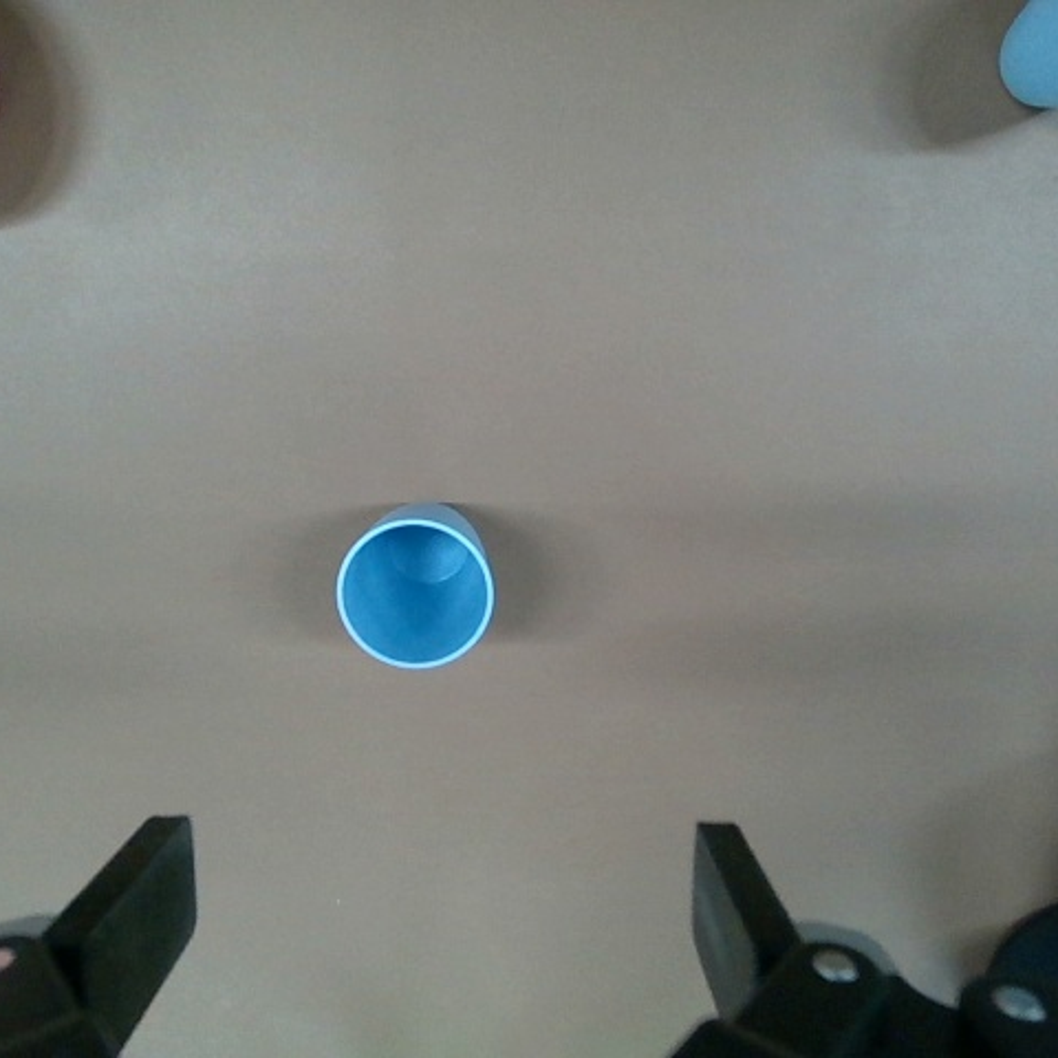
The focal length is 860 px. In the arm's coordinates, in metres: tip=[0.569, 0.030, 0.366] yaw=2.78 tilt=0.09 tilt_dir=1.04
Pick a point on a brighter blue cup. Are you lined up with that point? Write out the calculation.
Brighter blue cup: pixel (417, 578)
Where the gripper would land: (493, 507)
Gap right in the image ≈ -0.047 m
Gap up in the image ≈ -0.043 m
Image right, in the arm's axes = (cos(yaw), sin(yaw)) = (cos(2.78), sin(2.78)) = (-0.935, 0.354)
Image up, in the arm's axes = (-sin(yaw), cos(yaw)) = (-0.354, -0.935)
Move = gap right * image right + gap up * image up = -0.047 * (-0.935, 0.354) + (-0.043) * (-0.354, -0.935) = (0.059, 0.024) m
Goal = tip + move = (0.569, 0.030) + (0.059, 0.024) = (0.628, 0.054) m
Length of the move = sqrt(0.059^2 + 0.024^2) = 0.064 m
Lined up (within 0.02 m)? 0.064 >= 0.02, so no
